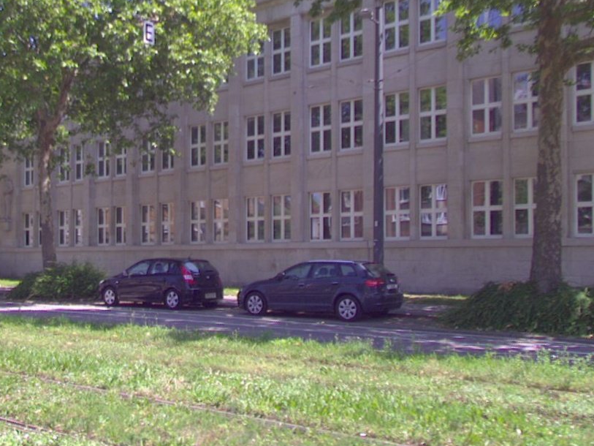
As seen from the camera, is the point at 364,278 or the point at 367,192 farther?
the point at 367,192

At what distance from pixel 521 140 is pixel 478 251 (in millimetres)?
3824

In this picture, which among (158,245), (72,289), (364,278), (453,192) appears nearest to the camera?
(364,278)

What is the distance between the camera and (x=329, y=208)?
3245 cm

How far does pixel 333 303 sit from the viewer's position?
17574mm

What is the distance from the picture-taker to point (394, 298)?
1746 cm

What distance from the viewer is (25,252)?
40318 mm

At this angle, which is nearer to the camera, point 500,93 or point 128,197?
point 500,93

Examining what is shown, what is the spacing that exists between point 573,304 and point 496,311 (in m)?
1.42

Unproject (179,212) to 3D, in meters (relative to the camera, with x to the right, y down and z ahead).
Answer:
(-5.56, -0.50, 33.97)

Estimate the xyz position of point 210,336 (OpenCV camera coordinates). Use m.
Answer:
(-1.29, 1.62, 10.65)

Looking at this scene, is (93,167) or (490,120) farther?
(93,167)

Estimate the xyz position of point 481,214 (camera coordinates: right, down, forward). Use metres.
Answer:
(6.46, -0.28, 27.73)

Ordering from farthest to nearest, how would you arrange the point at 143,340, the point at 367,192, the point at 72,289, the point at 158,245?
the point at 158,245
the point at 367,192
the point at 72,289
the point at 143,340

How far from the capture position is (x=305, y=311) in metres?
18.7

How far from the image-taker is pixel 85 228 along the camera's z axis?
123ft

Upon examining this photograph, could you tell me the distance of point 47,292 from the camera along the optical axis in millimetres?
23621

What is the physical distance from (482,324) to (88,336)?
331 inches

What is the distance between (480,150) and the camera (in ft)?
88.1

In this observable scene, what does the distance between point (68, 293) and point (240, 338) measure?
15.0 m

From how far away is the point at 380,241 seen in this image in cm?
2825

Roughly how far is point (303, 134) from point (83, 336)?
21.3 metres

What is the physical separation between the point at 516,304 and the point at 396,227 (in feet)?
42.6
